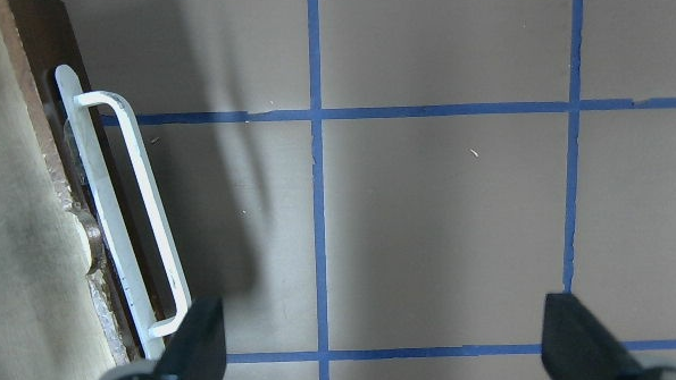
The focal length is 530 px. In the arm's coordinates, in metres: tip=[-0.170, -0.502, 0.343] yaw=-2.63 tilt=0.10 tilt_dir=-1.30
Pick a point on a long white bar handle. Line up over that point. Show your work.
Long white bar handle: at (76, 100)
Where the gripper would land: (356, 182)
Error right in the image ≈ -0.181 m
Error up in the image ≈ 0.072 m
Image right, in the arm's axes = (cos(yaw), sin(yaw)) = (cos(-2.63), sin(-2.63)) = (-0.872, -0.490)
Image up, in the arm's axes = (-sin(yaw), cos(yaw)) = (0.490, -0.872)
Move = error right × image right + error up × image up = -0.181 × (-0.872, -0.490) + 0.072 × (0.490, -0.872) = (0.193, 0.026) m
New position = tip + move = (-0.170, -0.502) + (0.193, 0.026) = (0.023, -0.476) m
Distance to move = √(0.193² + 0.026²) = 0.195 m
Already lined up (within 0.02 m)? 0.195 ≥ 0.02, so no
